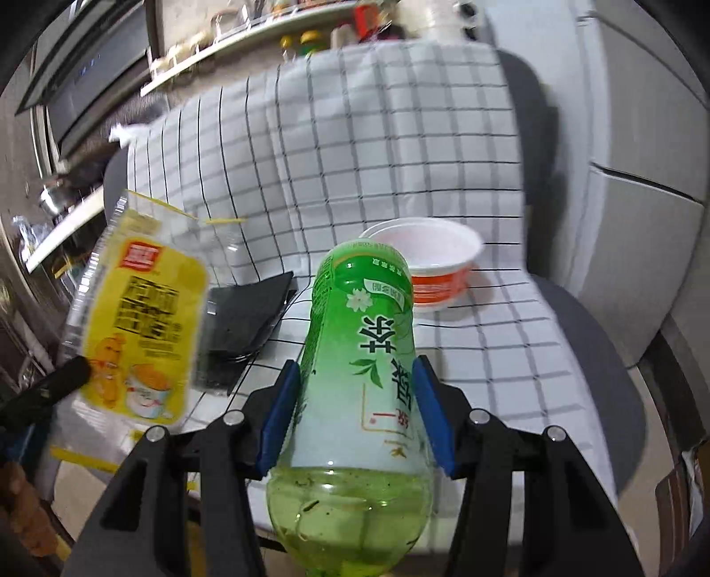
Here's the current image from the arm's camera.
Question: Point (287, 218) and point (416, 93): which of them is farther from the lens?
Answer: My answer is point (287, 218).

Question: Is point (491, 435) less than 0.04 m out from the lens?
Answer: no

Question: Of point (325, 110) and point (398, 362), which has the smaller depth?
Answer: Point (398, 362) is nearer.

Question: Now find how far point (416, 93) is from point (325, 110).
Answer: roughly 0.125 m

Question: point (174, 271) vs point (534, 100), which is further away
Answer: Point (534, 100), I'd say.

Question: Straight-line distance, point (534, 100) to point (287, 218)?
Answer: Close to 0.414 m.

